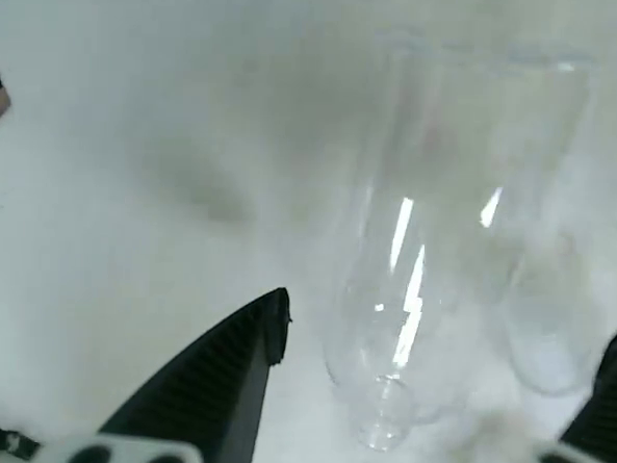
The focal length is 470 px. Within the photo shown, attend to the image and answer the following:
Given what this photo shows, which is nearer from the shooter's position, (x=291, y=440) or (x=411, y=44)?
(x=411, y=44)

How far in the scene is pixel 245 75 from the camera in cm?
12.0

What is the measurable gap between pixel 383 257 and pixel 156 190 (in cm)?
6.9

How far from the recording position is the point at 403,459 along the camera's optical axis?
18.0 centimetres

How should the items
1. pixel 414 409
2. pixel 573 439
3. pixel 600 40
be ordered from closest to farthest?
pixel 573 439
pixel 600 40
pixel 414 409

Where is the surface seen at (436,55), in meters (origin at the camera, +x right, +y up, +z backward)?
(0.032, 0.043, -0.116)

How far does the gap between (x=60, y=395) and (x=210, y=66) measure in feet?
0.430

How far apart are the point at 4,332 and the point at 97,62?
9.9 cm

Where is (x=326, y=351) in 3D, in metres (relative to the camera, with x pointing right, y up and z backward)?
(0.006, -0.041, -0.159)

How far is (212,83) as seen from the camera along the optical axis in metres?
0.119

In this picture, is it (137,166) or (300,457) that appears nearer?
(137,166)

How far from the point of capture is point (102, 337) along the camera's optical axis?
0.160 meters

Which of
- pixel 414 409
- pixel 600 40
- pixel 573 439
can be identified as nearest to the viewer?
pixel 573 439

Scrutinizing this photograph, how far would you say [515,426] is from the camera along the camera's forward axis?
169 mm

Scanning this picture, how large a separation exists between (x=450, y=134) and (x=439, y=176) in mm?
12

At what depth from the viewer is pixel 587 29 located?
11.1 centimetres

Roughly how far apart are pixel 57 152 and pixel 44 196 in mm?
15

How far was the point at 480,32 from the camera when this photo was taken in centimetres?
11.3

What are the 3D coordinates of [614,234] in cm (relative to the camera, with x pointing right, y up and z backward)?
(8.8, -0.1, -13.4)

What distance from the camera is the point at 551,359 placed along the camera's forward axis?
15.5cm

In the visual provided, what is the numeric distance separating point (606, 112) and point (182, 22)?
10.9cm

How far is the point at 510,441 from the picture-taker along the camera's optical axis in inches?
6.81

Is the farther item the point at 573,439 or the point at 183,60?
the point at 183,60
